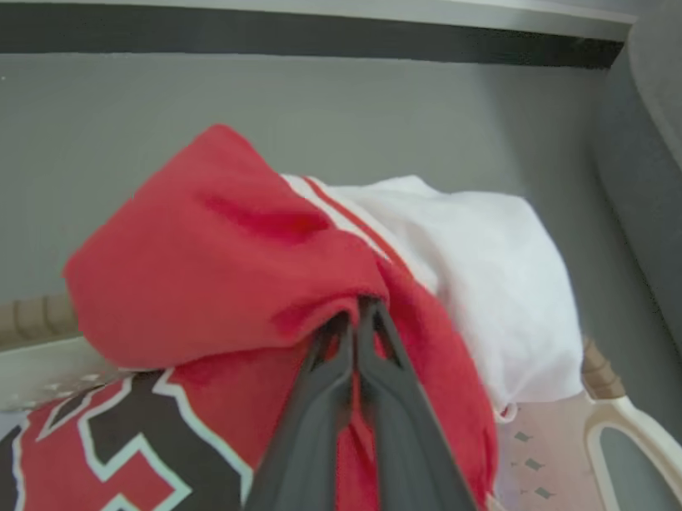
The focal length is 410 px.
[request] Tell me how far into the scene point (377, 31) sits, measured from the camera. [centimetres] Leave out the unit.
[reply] 37.4
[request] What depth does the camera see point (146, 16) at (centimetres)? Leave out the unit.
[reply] 29.8
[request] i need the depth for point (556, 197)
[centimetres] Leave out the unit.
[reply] 41.7
